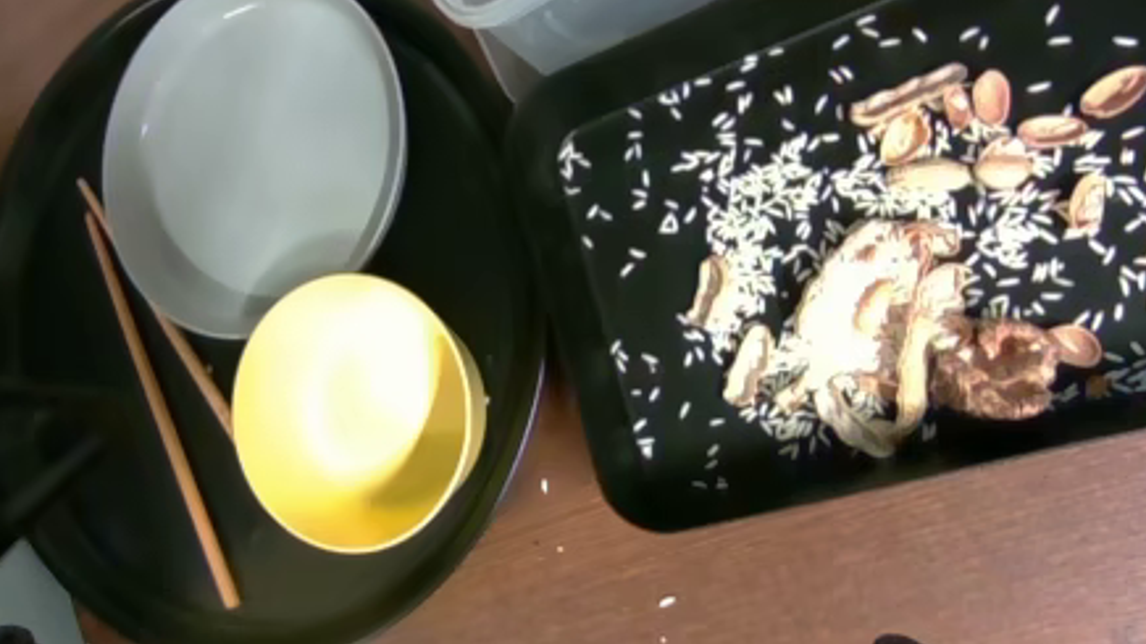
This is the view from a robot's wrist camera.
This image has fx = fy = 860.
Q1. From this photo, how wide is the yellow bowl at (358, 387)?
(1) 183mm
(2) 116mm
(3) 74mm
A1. (2)

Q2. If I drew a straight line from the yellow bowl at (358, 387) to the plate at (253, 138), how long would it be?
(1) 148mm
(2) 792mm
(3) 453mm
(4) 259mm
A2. (1)

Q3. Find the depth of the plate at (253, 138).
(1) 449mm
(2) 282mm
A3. (1)

